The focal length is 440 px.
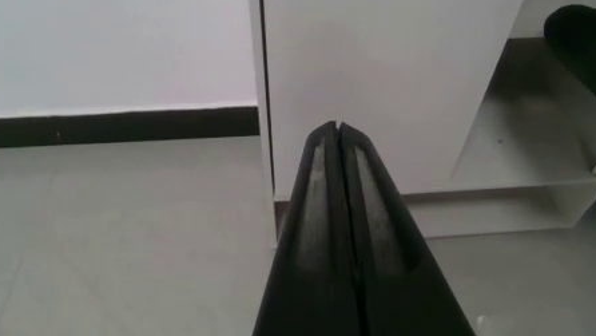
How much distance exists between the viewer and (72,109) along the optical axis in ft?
2.207

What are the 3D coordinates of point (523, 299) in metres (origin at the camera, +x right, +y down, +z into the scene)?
(0.304, 0.177, 0.582)

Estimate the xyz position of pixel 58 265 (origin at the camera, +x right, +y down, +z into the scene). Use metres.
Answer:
(-0.336, 0.136, 0.602)

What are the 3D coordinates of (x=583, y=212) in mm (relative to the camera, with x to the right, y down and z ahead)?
(410, 64, 613)

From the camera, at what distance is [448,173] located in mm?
511

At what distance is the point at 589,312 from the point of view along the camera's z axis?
0.571 m

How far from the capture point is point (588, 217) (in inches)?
25.81

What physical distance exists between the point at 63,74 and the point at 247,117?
28.0 cm

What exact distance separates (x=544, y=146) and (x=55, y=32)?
2.257 feet

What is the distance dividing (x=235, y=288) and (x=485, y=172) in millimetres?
364

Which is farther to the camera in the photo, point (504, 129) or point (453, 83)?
point (504, 129)

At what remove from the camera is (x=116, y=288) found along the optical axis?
585 mm

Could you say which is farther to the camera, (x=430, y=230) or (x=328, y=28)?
(x=430, y=230)

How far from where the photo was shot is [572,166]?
0.558 m

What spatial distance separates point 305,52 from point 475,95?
181 mm

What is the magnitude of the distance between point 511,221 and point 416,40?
39.3 cm

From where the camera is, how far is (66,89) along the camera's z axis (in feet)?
2.129

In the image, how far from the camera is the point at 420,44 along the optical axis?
0.374m

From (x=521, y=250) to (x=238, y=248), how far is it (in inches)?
16.19

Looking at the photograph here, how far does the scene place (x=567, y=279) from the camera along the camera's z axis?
1.968ft

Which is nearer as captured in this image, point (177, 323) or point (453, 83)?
point (453, 83)
